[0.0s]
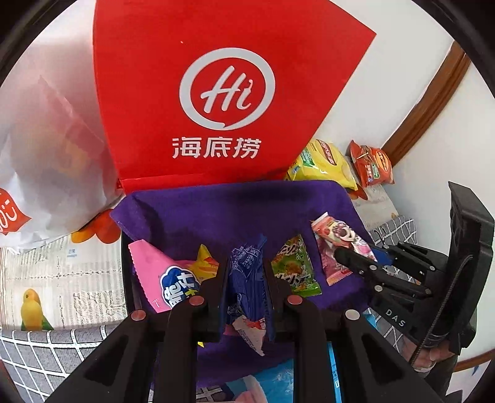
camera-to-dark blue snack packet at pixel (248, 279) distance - 111 mm
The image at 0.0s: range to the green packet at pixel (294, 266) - 189 mm
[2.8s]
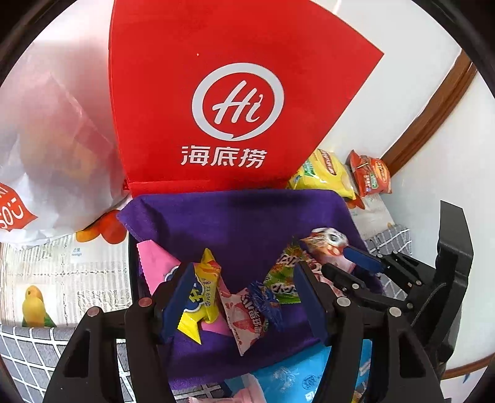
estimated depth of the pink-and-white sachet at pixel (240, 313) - 163 mm
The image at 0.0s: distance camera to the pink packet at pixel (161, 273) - 129 mm
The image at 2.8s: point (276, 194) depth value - 271 mm
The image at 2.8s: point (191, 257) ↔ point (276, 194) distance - 145 mm
